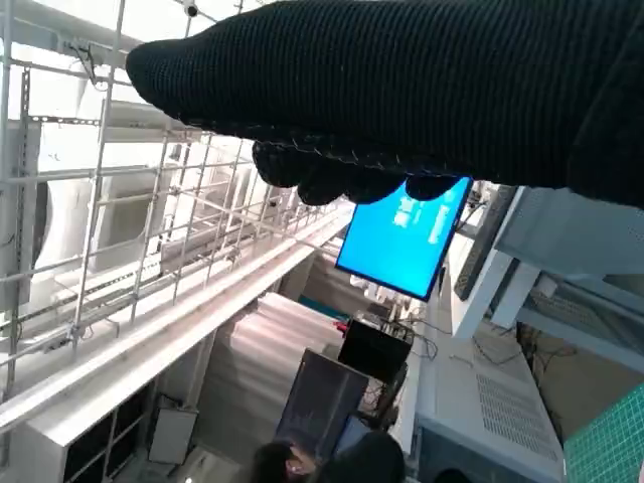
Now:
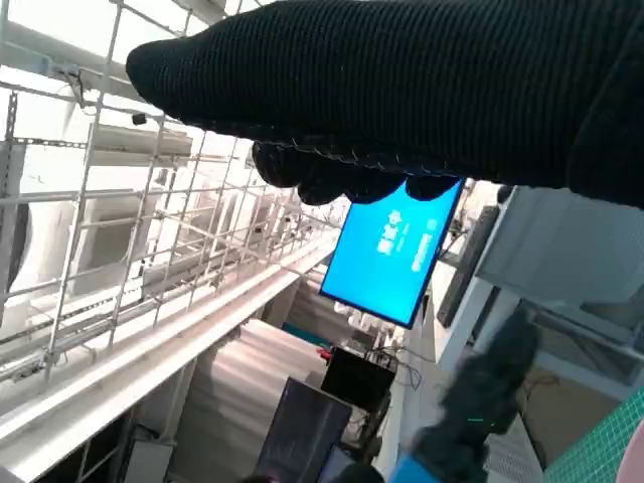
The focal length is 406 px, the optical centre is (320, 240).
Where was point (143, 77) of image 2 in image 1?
on the gripper
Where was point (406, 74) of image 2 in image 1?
on the gripper
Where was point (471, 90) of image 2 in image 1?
on the gripper
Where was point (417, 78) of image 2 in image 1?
on the gripper
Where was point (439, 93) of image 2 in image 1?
on the gripper
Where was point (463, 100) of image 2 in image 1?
on the gripper
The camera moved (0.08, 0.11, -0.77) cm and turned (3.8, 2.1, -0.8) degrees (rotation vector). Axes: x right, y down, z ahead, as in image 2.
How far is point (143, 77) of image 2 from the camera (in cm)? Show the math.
In image 1: it moves with the camera, so can't triangulate
Estimated depth ≈ 7.3 cm
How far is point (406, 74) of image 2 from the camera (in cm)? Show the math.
In image 1: it moves with the camera, so can't triangulate
Estimated depth ≈ 5.5 cm
